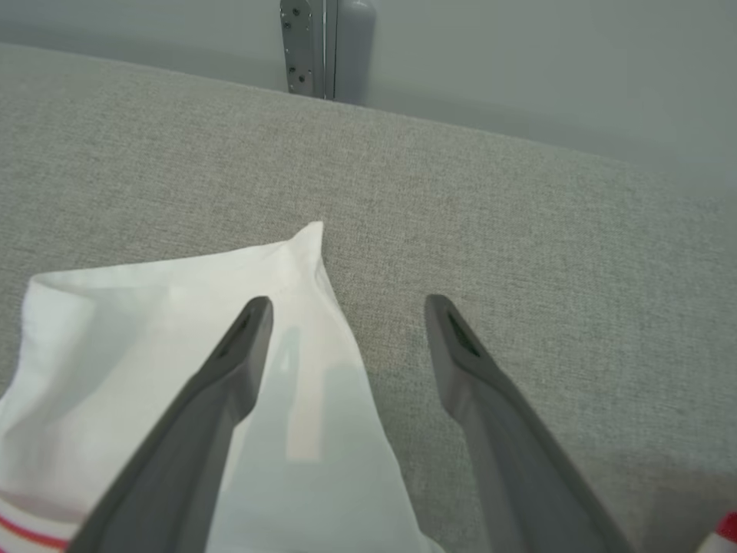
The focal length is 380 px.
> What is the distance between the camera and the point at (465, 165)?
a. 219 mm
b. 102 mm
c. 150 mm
a. 219 mm
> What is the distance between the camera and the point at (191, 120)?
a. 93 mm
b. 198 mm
b. 198 mm
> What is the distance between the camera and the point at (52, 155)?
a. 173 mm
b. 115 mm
a. 173 mm
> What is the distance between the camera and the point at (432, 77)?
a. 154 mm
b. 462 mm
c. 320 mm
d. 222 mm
b. 462 mm
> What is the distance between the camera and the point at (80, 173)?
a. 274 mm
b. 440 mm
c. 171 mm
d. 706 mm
c. 171 mm
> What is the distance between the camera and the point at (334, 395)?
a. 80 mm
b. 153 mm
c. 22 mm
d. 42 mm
b. 153 mm
